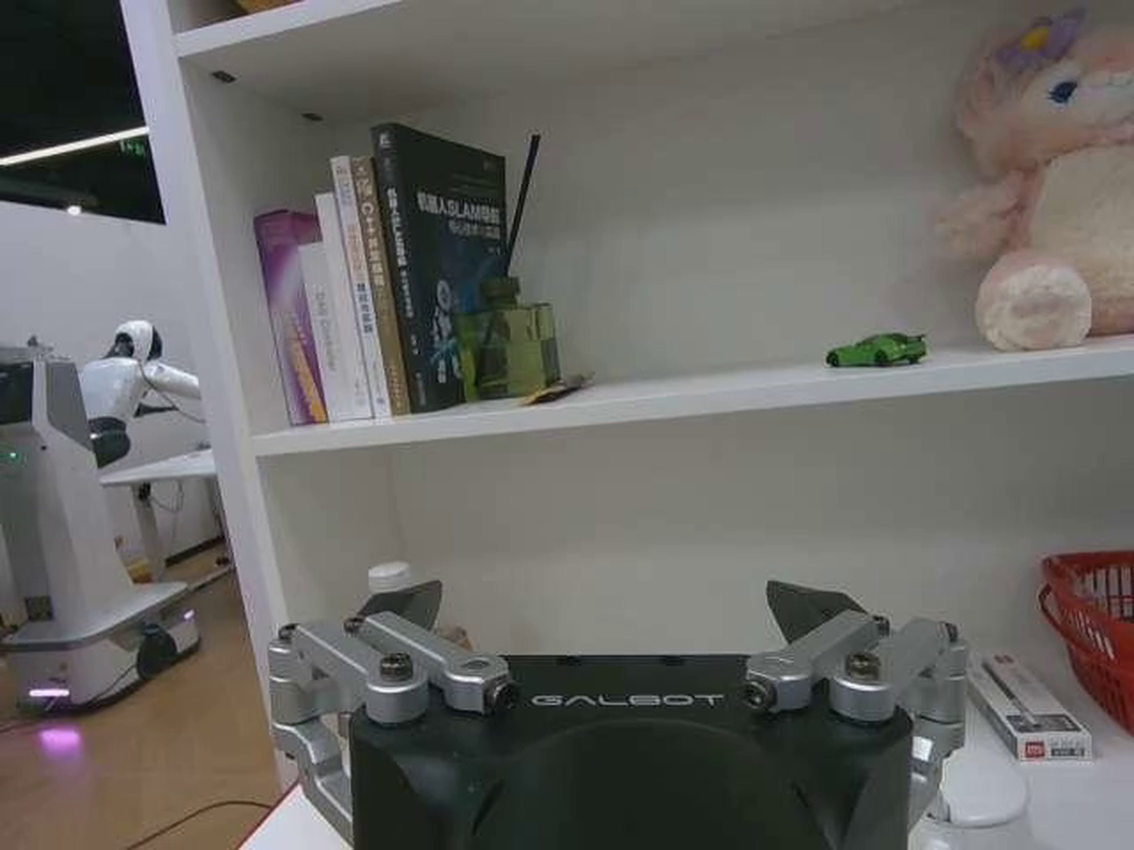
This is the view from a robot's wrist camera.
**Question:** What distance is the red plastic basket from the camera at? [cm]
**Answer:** 71.0

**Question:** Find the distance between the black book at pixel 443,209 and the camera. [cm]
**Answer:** 67.8

